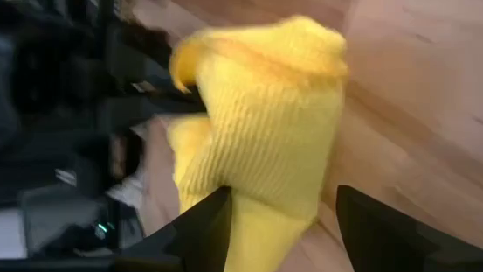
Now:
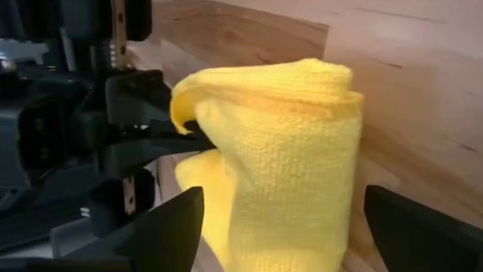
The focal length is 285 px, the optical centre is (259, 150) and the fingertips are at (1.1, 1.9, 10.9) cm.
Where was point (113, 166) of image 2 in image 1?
[106, 121]
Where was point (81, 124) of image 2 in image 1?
[76, 70]
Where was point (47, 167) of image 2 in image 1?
[35, 111]
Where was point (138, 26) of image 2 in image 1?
out of view
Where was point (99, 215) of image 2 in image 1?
[86, 173]
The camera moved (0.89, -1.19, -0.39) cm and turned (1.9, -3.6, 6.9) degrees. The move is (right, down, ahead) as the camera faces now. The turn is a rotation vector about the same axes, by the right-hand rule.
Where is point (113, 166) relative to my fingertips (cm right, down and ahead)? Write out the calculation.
Match in image 1: (106, 121)
Lens distortion: small
Corrected for the turn = (106, 121) rotated by (-1.9, 3.6, -6.9) degrees = (127, 148)
Disparity in y = 148 - 166 = -18 px
Pixels from centre = 148 - 150 = -2 px
Depth = (focal length * move down - pixels from centre * move ahead) / disparity = (285 * (-1.19) - (-2) * (-0.39)) / (-18) = (-339.15 - 0.78) / (-18) = -339.93 / (-18) = 18.9 cm
Right of the camera = (x - centre x) * depth / focal length = (113 - 259) * 18.9 / 285 = -9.7 cm
Down from the camera = (y - centre y) * depth / focal length = (166 - 150) * 18.9 / 285 = 1.1 cm
Offset = (right, down, depth) - fingertips = (-9.7, 1.1, 18.9) - (1.1, 1.9, 10.9) = (-10.8, -0.8, 8.0) cm
Would closing now pinch that exact spot? no
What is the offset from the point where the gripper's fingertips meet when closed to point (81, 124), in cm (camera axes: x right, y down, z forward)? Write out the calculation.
Match in image 1: (76, 70)
Lens distortion: small
Corrected for the turn = (76, 70) rotated by (-1.9, 3.6, -6.9) degrees = (94, 103)
Disparity in y = 103 - 124 = -21 px
Pixels from centre = 103 - 150 = -47 px
Depth = (focal length * move down - pixels from centre * move ahead) / disparity = (285 * (-1.19) - (-47) * (-0.39)) / (-21) = (-339.15 - 18.33) / (-21) = -357.48 / (-21) = 17.0 cm
Right of the camera ≈ -10.8 cm
Down from the camera ≈ -1.5 cm
Offset = (right, down, depth) - fingertips = (-10.8, -1.5, 17.0) - (1.1, 1.9, 10.9) = (-11.9, -3.4, 6.1) cm
Would closing now pinch that exact spot? no
